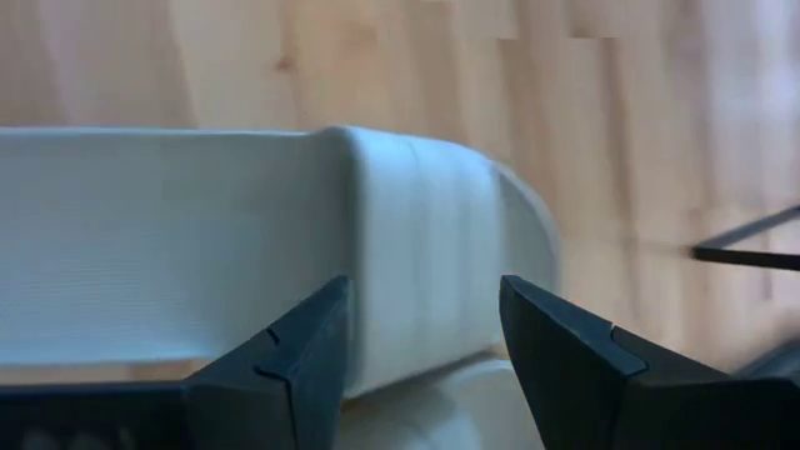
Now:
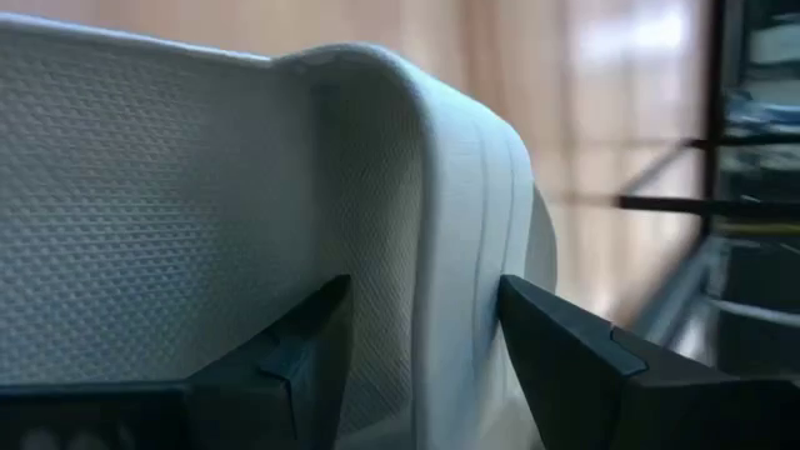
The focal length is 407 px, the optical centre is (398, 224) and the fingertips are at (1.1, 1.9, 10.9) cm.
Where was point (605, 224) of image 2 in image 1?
[678, 272]
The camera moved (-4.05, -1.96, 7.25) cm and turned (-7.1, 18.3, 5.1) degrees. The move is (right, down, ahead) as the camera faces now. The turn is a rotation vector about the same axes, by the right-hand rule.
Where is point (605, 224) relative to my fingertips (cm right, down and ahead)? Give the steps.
Same point in image 1: (678, 272)
Lens distortion: small
With the camera's turn undone = (678, 272) rotated by (7.1, -18.3, -5.1) degrees = (516, 202)
Shift in x = 516 - 605 = -89 px
Pixels from centre = 516 - 398 = 118 px
Depth = (focal length × move right - pixels from centre × move ahead) / shift = (407 × (-4.05) - 118 × 7.25) / (-89) = (-1648.35 - 855.5) / (-89) = -2503.85 / (-89) = 28.1 cm
Right of the camera ≈ 14.4 cm
Down from the camera ≈ 0.0 cm
From the fingertips = (right, down, depth) - fingertips = (14.4, 0.0, 28.1) - (1.1, 1.9, 10.9) = (13.3, -1.9, 17.2) cm
Would the fingertips close on that exact spot? no
